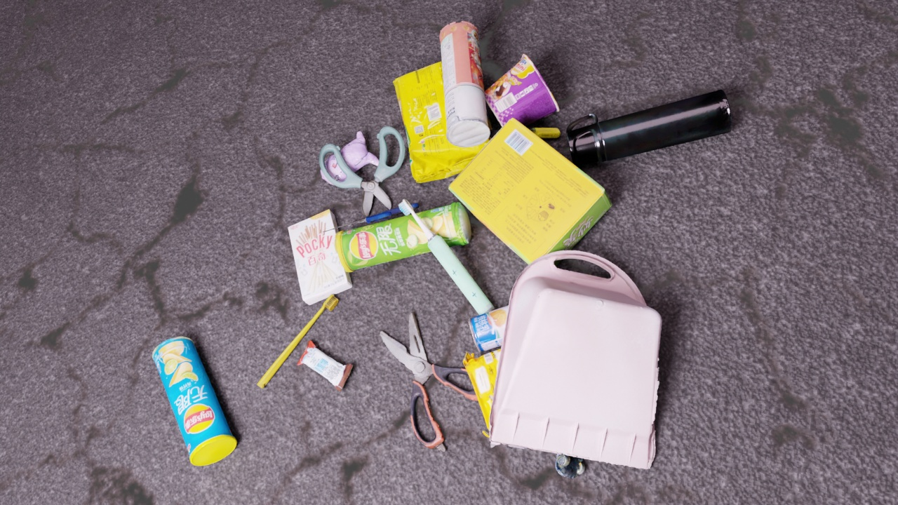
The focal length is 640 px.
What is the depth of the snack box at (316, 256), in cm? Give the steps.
Opposite edges: (305, 219), (327, 298)
True span parallel to the image plane ~ 14.3 cm
Span in pixels = sqrt((327 - 305)**2 + (298 - 219)**2) = 82 px
Depth = focal length * true span / span in pixels = 640 * 14.3 / 82 = 111.6 cm
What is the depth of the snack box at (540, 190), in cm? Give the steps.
Opposite edges: (480, 150), (579, 240)
True span parallel to the image plane ~ 21.0 cm
Span in pixels = sqrt((579 - 480)**2 + (240 - 150)**2) = 134 px
Depth = focal length * true span / span in pixels = 640 * 21.0 / 134 = 100.3 cm
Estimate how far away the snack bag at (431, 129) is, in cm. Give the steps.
Opposite edges: (414, 70), (453, 176)
True span parallel to the image plane ~ 20.1 cm
Span in pixels = sqrt((453 - 414)**2 + (176 - 70)**2) = 113 px
Depth = focal length * true span / span in pixels = 640 * 20.1 / 113 = 113.8 cm
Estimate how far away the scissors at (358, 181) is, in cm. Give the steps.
Opposite edges: (387, 126), (387, 208)
True span parallel to the image plane ~ 14.8 cm
Span in pixels = 208 - 126 = 82 px
Depth = focal length * true span / span in pixels = 640 * 14.8 / 82 = 115.5 cm
